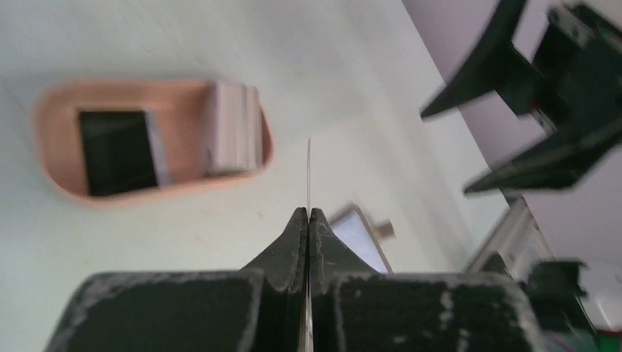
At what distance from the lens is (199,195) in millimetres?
313

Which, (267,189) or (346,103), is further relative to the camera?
(346,103)

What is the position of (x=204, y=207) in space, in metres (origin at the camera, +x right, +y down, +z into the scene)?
(-0.108, 0.030, 0.313)

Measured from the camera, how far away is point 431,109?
30.0 centimetres

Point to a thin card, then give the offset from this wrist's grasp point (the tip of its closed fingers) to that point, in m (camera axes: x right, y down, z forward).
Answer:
(308, 170), offset (-0.004, -0.026, 0.249)

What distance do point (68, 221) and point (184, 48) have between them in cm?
21.2

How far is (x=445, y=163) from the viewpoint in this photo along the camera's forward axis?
1.892ft

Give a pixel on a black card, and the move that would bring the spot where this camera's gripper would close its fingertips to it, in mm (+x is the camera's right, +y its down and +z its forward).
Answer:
(117, 150), offset (-173, -42, 132)

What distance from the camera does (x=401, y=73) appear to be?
58.0 centimetres

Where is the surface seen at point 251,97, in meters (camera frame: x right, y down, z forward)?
(-0.060, -0.079, 0.312)

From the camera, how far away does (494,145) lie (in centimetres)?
71.0

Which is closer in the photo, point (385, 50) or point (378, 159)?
point (378, 159)

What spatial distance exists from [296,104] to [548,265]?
42.3 centimetres

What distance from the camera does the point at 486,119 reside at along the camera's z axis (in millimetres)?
699

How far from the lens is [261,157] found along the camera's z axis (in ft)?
0.979

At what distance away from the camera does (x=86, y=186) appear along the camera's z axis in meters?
0.261

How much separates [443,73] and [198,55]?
573mm

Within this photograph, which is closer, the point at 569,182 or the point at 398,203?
the point at 569,182

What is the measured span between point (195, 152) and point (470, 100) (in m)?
0.276

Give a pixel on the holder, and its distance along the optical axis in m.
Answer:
(51, 139), 0.254 m
